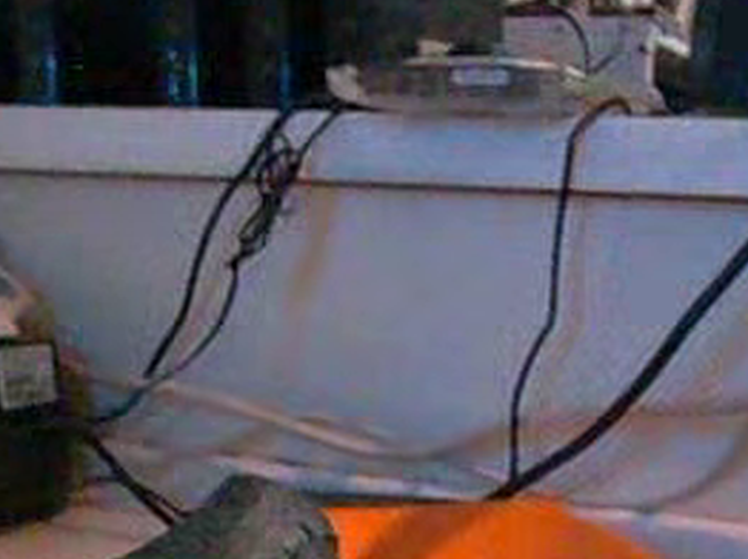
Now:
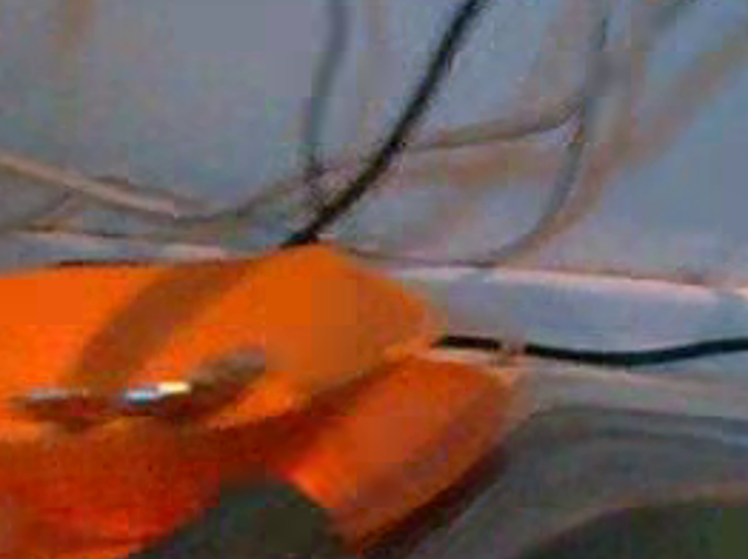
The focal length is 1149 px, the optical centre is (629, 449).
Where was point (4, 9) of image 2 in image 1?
[235, 273]
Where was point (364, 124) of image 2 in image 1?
[559, 387]
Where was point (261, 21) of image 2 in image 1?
[474, 297]
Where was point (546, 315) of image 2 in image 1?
[708, 556]
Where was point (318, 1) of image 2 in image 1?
[529, 285]
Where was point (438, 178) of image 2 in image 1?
[619, 434]
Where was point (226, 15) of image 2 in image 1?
[443, 291]
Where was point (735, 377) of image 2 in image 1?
out of view
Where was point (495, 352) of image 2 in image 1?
out of view
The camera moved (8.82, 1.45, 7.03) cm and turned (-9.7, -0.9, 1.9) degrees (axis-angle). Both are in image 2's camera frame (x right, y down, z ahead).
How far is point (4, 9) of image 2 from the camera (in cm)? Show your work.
Same point in image 1: (235, 273)
Lens distortion: small
Corrected for the turn = (235, 273) rotated by (9.7, 0.9, -1.9) degrees = (230, 82)
Parallax in x = 230 - 4 = 226 px
Pixels from centre = 230 - 629 = -399 px
Depth = (focal length * move right - pixels from centre * move ahead) / parallax = (1149 * 8.82 - (-399) * 7.03) / 226 = (10134.18 - (-2804.97)) / 226 = 12939.15 / 226 = 57.3 cm
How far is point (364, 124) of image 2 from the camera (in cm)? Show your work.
Same point in image 1: (559, 387)
Lens distortion: small
Corrected for the turn = (559, 387) rotated by (9.7, 0.9, -1.9) degrees = (570, 191)
Parallax in x = 570 - 364 = 206 px
Pixels from centre = 570 - 629 = -59 px
Depth = (focal length * move right - pixels from centre * move ahead) / parallax = (1149 * 8.82 - (-59) * 7.03) / 206 = (10134.18 - (-414.77)) / 206 = 10548.95 / 206 = 51.2 cm
